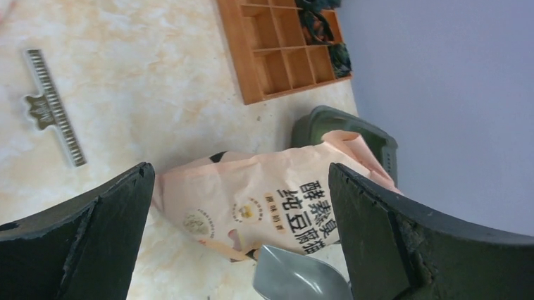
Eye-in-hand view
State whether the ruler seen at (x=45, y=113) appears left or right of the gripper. Easy: left.
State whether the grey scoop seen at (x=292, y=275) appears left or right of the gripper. Easy: right.
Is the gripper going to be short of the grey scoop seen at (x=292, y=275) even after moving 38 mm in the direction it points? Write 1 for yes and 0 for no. 0
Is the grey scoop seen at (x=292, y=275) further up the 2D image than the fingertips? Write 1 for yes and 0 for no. 0.
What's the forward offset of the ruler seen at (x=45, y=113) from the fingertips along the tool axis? Approximately 16 cm.
